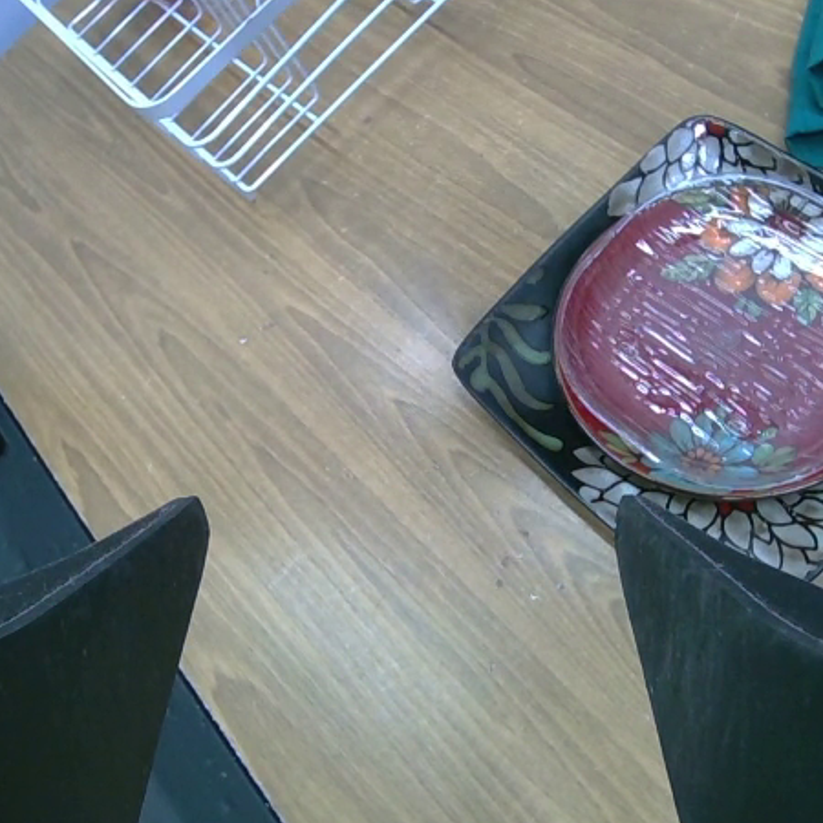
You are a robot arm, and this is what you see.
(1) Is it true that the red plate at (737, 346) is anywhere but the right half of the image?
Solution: no
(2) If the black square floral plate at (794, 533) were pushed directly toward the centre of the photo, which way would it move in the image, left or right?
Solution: left
